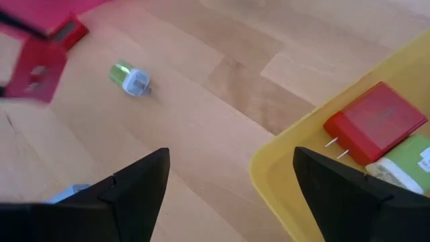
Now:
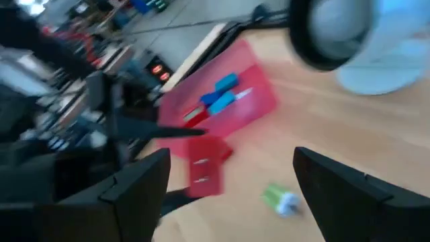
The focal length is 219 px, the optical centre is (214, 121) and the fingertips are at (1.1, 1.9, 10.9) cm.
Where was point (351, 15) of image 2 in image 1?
out of view
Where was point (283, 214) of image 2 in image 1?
[130, 91]
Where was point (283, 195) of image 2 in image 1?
[130, 71]
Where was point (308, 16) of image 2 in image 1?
out of view
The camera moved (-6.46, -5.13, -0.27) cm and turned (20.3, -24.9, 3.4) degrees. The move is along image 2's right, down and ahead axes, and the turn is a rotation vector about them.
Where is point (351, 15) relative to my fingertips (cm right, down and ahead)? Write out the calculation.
Match in image 1: out of view, so can't triangulate
Depth ≈ 24.1 cm
Right of the camera ≈ 15.2 cm
Down from the camera ≈ -11.8 cm
From the fingertips = (right, down, depth) - fingertips = (15.2, -11.8, 24.1) - (1.1, 1.9, 10.9) = (14.1, -13.7, 13.2) cm
Would the fingertips close on that exact spot? no
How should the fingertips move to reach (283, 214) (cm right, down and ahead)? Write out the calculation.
Match in image 1: (130, 91)
Lens distortion: small
With the camera's turn undone = (130, 91) rotated by (-20.3, 24.9, -3.4) degrees = (230, 172)
Disparity in x = 230 - 283 = -53 px
Pixels from centre = 230 - 214 = 16 px
Depth = (focal length * move right - pixels from centre * move ahead) / disparity = (219 * (-6.46) - 16 * (-0.27)) / (-53) = (-1414.74 - (-4.32)) / (-53) = -1410.42 / (-53) = 26.6 cm
Right of the camera = (x - centre x) * depth / focal length = (283 - 214) * 26.6 / 219 = 8.4 cm
Down from the camera = (y - centre y) * depth / focal length = (214 - 121) * 26.6 / 219 = 11.3 cm
From the fingertips = (right, down, depth) - fingertips = (8.4, 11.3, 26.6) - (1.1, 1.9, 10.9) = (7.3, 9.4, 15.7) cm
Would the fingertips close on that exact spot? no
